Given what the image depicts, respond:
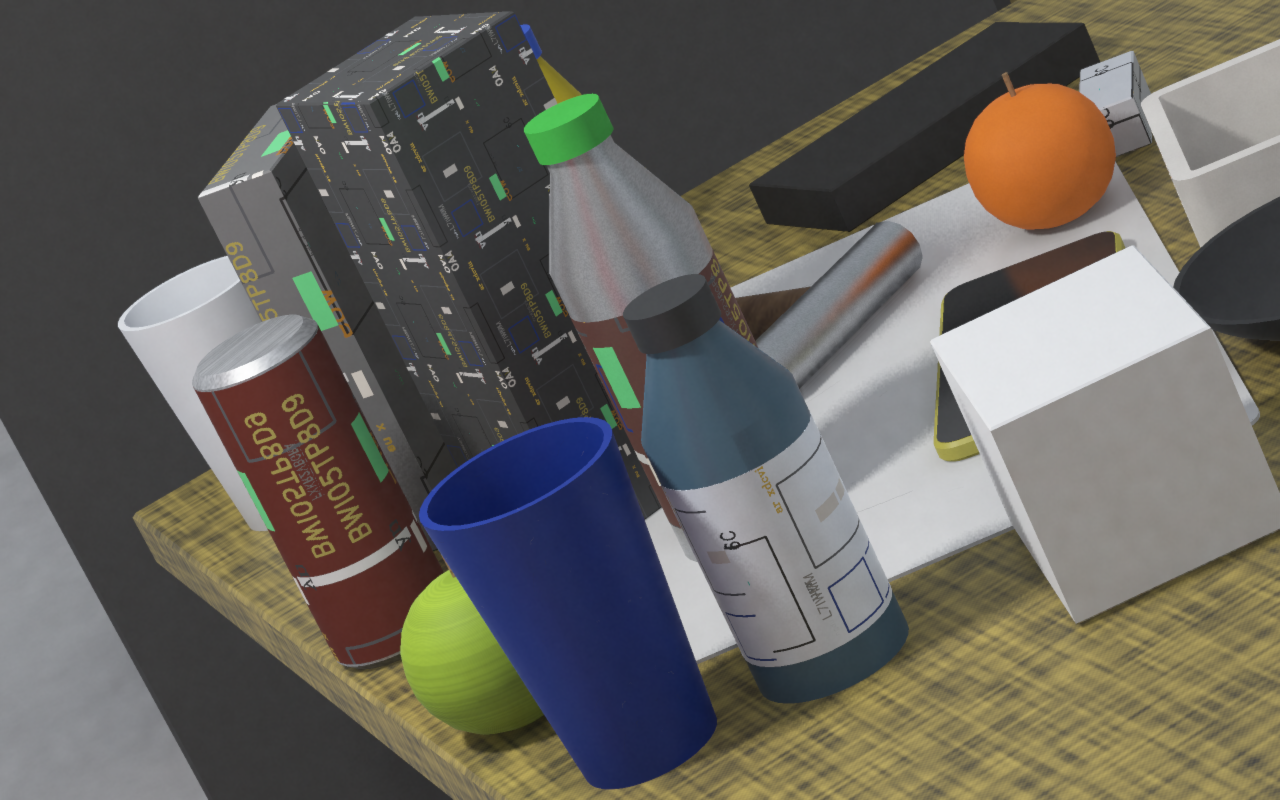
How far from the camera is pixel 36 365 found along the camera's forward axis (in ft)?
6.259

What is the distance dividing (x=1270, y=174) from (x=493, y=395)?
1.011ft

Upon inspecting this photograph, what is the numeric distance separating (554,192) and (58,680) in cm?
239.2

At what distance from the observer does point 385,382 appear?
4.982 ft

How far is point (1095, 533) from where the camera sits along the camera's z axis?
3.990ft

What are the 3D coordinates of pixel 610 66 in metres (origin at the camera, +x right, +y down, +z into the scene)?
(-0.016, -0.178, 1.999)

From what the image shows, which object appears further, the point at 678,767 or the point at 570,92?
the point at 570,92

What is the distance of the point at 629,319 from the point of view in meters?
1.234

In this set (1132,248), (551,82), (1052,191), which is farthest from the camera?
(551,82)

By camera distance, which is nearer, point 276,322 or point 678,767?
point 678,767

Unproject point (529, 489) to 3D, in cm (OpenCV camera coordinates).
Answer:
(-3.8, 3.1, 128.3)

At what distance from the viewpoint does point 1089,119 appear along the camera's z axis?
1541mm

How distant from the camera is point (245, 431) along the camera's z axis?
1.416 metres

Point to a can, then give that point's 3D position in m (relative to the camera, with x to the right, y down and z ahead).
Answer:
[319,484], at (-0.121, 0.032, 1.422)

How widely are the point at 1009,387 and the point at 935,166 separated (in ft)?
1.582

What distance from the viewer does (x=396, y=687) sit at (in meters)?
1.429

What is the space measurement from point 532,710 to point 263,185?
0.897 ft

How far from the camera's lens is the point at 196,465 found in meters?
1.949
